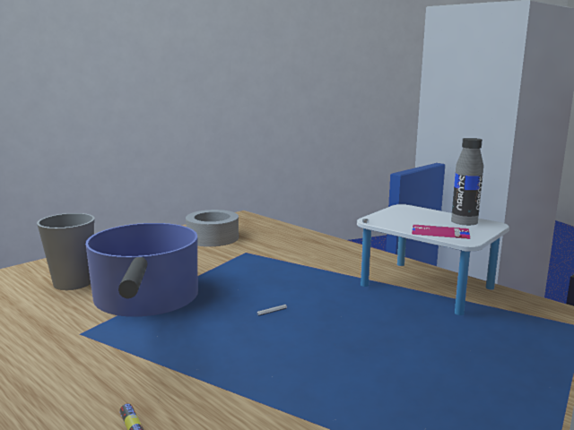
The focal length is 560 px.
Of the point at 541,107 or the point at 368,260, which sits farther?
the point at 541,107

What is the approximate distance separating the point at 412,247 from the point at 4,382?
167.3cm

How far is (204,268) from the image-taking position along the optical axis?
1.014 m

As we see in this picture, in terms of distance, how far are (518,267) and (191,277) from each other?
1755mm

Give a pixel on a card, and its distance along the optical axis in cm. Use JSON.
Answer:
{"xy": [440, 231], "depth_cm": 86.0}

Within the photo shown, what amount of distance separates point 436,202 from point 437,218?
1293 millimetres

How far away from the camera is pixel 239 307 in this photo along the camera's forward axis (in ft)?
2.806

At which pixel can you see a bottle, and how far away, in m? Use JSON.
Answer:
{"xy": [468, 184], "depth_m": 0.876}

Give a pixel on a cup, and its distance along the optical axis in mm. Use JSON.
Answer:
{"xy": [67, 248], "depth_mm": 888}

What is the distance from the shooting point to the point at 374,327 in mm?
795

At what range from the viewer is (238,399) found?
62.7 centimetres

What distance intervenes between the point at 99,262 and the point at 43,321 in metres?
0.116

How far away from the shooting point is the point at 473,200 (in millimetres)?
883

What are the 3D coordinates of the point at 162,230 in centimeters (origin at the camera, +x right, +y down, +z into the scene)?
(-21.4, 2.7, 95.8)

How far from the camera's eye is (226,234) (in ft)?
3.720

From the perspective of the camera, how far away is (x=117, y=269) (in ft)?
2.633

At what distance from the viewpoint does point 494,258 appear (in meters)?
0.912

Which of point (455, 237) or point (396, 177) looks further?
point (396, 177)

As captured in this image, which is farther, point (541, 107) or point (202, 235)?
point (541, 107)

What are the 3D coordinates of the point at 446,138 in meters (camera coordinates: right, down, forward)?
(0.615, -0.296, 2.151)
